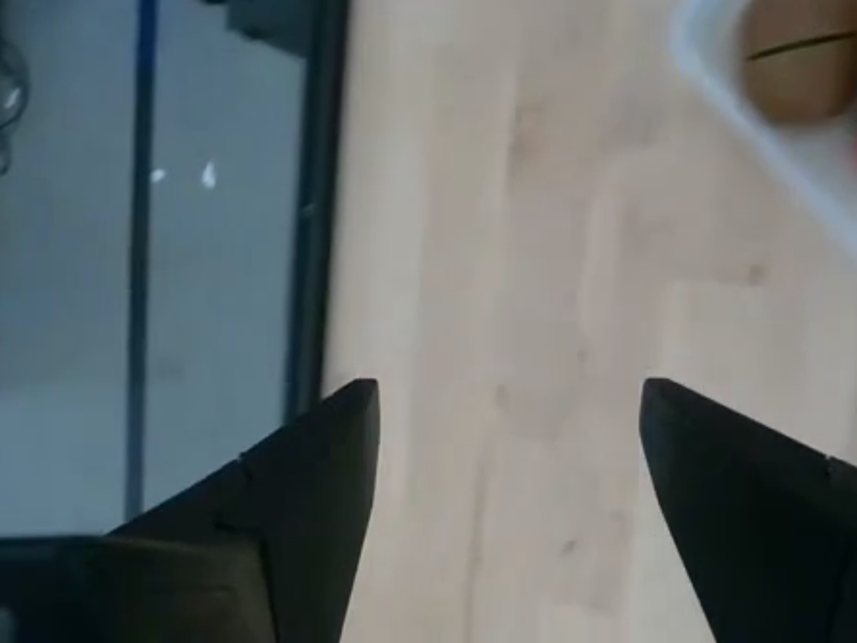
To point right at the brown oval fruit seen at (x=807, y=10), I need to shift 13 centimeters to the right and 8 centimeters up.
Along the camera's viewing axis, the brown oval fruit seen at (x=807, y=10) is 25 centimeters out.
